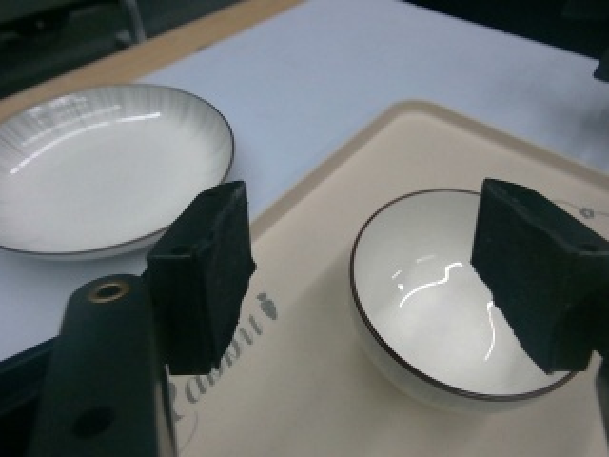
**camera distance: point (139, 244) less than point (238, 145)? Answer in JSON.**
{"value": true}

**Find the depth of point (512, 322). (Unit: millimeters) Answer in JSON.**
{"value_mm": 90}

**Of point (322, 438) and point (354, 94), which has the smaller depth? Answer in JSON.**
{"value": "point (322, 438)"}

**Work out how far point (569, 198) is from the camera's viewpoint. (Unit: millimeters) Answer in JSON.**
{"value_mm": 312}

